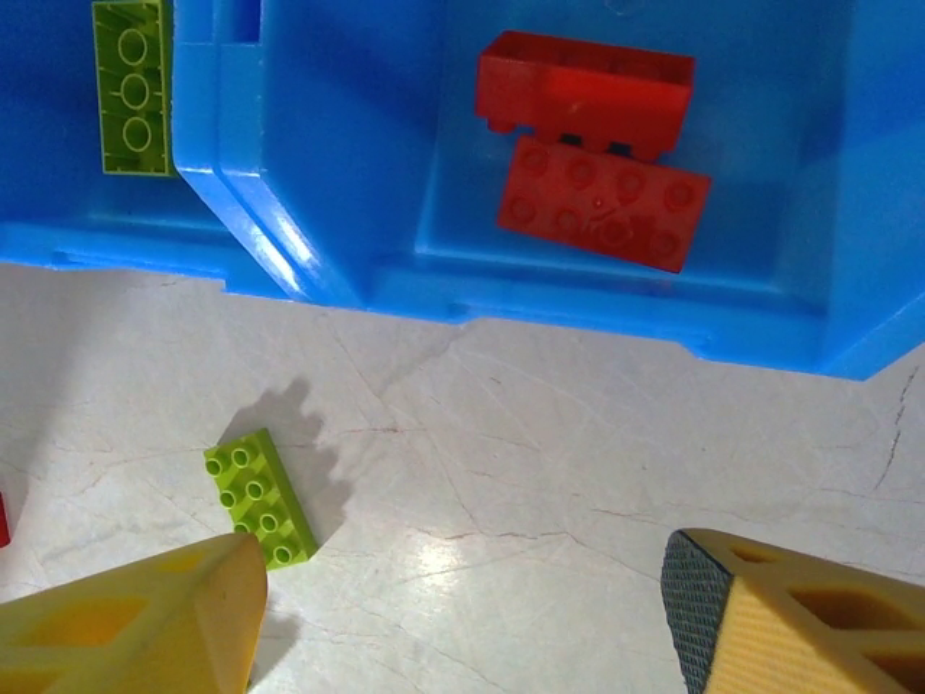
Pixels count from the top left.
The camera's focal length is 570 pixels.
If the lime-green lego at (255, 490) is going to bump into the red lego at (625, 208) by moving sideways, it has to move which way in the picture, right or left?
A: left
B: right
B: right
If an outpainting tool extended the scene outward past the lime-green lego at (255, 490), away from the red lego at (625, 208), which border would grow, left or right?
A: left
B: right
A: left
If you kept only the pixel columns with index below width / 2, would the part of the blue bin at (44, 191) still be visible?
A: yes
B: no
A: yes
If someone accidentally deleted half the image and the part of the blue bin at (44, 191) survived, which half went, left or right?
A: left
B: right
B: right
